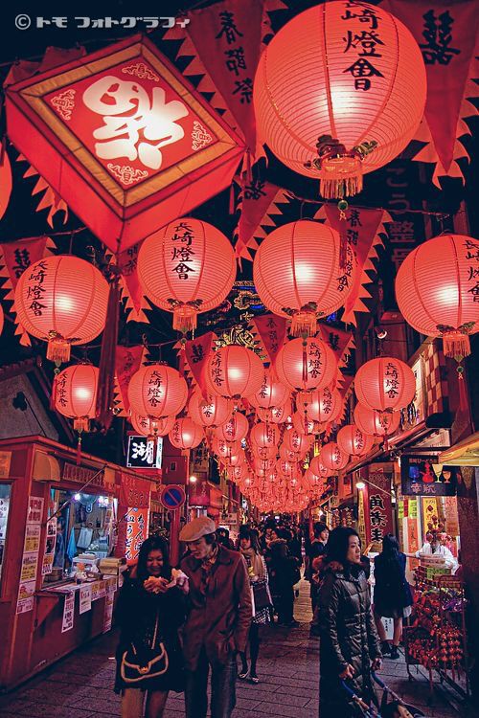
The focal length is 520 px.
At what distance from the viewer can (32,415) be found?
11719 millimetres

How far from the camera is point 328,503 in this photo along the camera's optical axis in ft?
144

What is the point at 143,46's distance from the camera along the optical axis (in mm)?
4484

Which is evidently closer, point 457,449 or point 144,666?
point 144,666

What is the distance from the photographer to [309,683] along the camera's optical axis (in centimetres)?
838

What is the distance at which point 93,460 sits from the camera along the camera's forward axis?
40.6 ft

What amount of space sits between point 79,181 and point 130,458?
1348 centimetres

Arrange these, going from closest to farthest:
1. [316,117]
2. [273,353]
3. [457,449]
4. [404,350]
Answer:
1. [316,117]
2. [457,449]
3. [273,353]
4. [404,350]

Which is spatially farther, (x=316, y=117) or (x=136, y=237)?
(x=136, y=237)

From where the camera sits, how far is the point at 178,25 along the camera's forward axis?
15.4ft

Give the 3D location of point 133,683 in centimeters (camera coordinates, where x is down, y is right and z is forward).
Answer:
(302, -99, 485)

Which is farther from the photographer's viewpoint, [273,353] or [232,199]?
[273,353]

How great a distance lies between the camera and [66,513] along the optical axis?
39.3 ft

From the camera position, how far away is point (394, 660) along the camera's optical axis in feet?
33.0

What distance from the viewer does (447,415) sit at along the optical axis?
9.80m

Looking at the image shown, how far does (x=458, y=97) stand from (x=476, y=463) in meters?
5.38

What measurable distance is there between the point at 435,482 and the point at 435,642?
2596 millimetres

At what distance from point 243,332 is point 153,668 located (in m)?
14.4

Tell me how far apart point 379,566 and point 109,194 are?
8394 mm

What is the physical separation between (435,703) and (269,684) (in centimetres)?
249

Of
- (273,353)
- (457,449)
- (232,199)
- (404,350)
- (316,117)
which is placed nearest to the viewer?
(316,117)

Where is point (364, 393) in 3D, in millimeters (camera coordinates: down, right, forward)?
(617, 2206, 9195)

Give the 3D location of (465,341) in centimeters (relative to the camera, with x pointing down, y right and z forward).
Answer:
(-20, 252, 583)
